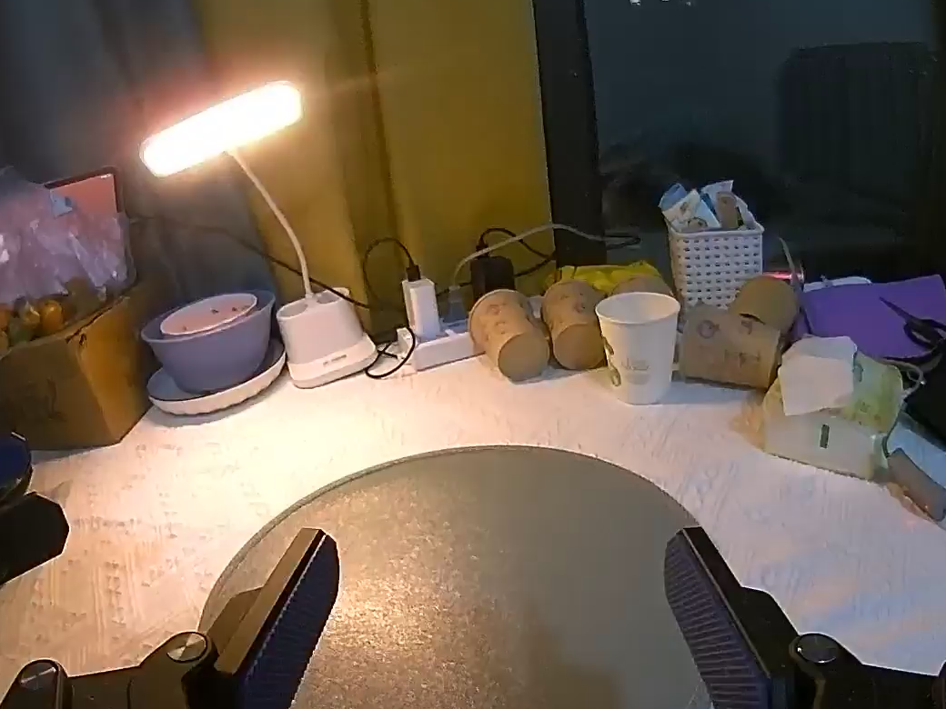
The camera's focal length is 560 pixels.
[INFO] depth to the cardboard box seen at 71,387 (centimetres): 46
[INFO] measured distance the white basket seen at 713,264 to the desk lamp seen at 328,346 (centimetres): 44
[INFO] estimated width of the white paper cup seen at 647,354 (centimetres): 6
